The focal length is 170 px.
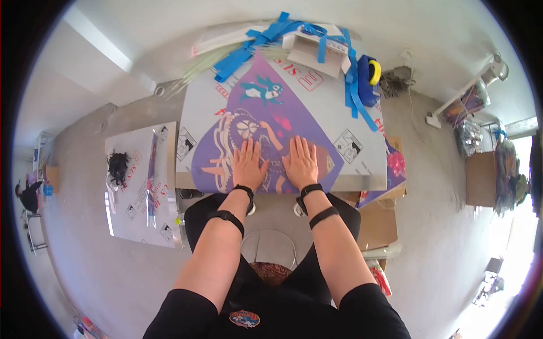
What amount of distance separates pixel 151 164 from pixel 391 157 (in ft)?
4.84

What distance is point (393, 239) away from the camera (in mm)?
923

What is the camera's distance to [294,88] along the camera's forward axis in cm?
58.3

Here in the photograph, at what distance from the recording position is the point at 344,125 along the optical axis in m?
0.58

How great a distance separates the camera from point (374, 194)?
862mm

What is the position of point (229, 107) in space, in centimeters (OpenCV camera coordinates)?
(-17.1, -23.7, 57.2)

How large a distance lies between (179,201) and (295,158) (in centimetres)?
81.2

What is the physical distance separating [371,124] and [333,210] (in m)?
0.40

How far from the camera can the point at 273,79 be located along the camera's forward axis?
578 mm

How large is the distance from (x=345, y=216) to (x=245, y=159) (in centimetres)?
36.4

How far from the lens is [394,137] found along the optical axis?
91.0cm

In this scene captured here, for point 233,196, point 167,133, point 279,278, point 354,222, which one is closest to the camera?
point 233,196

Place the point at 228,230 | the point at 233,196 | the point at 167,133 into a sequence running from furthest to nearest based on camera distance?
1. the point at 167,133
2. the point at 233,196
3. the point at 228,230

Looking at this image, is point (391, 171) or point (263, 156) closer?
point (263, 156)

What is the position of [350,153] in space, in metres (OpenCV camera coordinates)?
(0.258, -0.071, 0.575)

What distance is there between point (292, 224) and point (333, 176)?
507 millimetres

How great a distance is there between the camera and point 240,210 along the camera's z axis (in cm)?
40.8

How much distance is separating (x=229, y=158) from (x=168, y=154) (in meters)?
0.59

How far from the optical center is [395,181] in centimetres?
89.2

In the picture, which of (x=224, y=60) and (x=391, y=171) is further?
(x=391, y=171)

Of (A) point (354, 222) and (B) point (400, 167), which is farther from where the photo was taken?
(B) point (400, 167)

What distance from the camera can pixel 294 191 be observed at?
0.56 m

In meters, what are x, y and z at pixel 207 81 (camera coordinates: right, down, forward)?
(-0.463, -0.608, 0.958)
